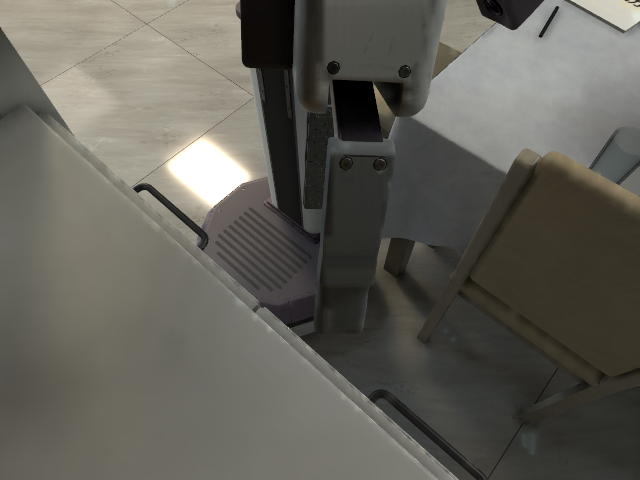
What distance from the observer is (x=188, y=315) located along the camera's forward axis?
1.473 feet

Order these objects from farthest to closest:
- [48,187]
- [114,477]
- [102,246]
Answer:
[48,187]
[102,246]
[114,477]

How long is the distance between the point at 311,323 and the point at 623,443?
3.206 ft

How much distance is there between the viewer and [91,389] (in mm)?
414

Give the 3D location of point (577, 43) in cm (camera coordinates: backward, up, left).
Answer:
(-105.5, 46.0, -60.3)

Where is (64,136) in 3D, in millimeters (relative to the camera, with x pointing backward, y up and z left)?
(-599, 138, 340)

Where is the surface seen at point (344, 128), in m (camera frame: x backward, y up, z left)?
(-0.163, 0.040, -0.009)

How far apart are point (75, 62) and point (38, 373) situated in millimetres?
2209

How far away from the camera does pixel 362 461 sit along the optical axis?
0.383 metres

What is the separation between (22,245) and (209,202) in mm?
1281

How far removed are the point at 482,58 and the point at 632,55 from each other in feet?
1.130

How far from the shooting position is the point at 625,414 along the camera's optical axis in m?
1.359

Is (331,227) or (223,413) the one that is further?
(223,413)

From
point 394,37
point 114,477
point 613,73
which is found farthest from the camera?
point 613,73

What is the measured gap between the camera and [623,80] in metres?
0.991

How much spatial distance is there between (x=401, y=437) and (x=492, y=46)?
3.139 feet

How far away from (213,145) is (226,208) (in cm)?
57.3

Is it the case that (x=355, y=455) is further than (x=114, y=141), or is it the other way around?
(x=114, y=141)

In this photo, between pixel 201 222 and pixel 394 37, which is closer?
pixel 394 37

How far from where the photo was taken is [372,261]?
18.2 centimetres

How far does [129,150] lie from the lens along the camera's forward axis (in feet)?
6.213

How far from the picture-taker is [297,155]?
42.73 inches

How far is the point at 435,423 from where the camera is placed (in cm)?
135.0
